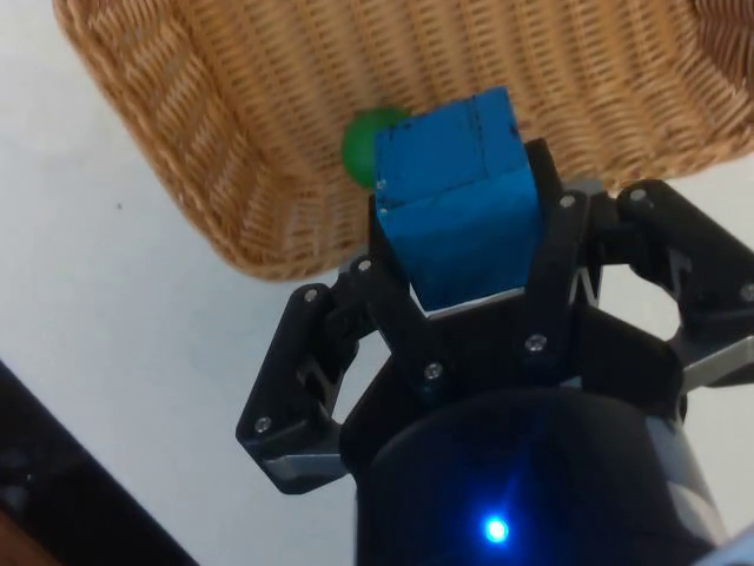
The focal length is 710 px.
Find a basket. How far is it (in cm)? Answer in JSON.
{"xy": [237, 94], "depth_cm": 38.5}
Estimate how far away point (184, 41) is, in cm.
36.6
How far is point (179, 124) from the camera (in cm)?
36.1
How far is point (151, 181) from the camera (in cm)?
43.5
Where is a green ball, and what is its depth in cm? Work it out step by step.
Position in the image: (357, 150)
Opposite edges: (350, 176), (385, 108)
Apparent size = sqrt((385 - 350)^2 + (176 - 108)^2) = 76 px
True size ≈ 4.0 cm
Depth = focal length * true size / apparent size = 710 * 4.0 / 76 = 37.4 cm
